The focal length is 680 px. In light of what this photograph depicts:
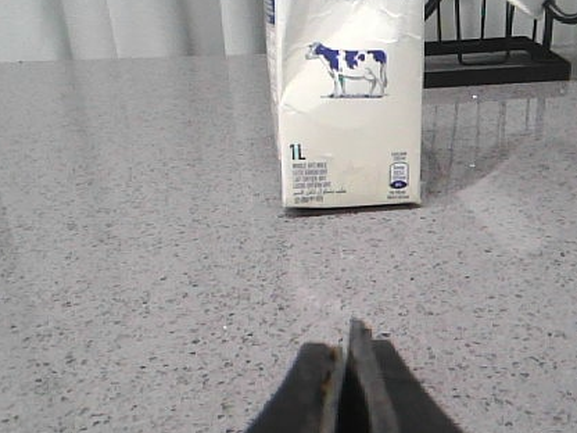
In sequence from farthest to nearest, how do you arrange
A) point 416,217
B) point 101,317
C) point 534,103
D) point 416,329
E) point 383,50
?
point 534,103
point 416,217
point 383,50
point 101,317
point 416,329

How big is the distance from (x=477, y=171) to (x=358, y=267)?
13.5 centimetres

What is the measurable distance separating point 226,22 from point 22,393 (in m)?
0.567

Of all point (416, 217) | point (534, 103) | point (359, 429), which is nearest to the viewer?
point (359, 429)

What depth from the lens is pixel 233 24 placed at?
2.437ft

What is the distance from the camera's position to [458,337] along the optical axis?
250 mm

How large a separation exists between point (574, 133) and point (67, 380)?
35.4cm

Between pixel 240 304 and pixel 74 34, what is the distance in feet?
1.899

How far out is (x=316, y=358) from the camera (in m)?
0.108

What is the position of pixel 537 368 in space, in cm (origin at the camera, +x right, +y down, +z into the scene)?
(8.6, 5.3, 23.0)

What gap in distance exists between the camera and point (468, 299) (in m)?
0.275

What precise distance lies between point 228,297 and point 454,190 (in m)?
0.155

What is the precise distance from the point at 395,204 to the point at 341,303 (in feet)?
0.334

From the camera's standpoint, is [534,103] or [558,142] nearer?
[558,142]

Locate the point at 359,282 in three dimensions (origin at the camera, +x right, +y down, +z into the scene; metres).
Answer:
(0.031, 0.029, 0.293)

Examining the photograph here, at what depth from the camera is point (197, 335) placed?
10.55 inches

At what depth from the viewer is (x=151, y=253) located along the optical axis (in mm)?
336

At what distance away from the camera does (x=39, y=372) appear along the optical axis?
0.256 metres

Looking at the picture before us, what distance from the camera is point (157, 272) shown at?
0.318m

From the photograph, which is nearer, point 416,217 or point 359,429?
point 359,429

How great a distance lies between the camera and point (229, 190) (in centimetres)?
40.2

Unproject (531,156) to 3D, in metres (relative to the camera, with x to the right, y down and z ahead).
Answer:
(0.152, -0.038, 0.416)

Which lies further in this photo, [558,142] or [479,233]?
[558,142]
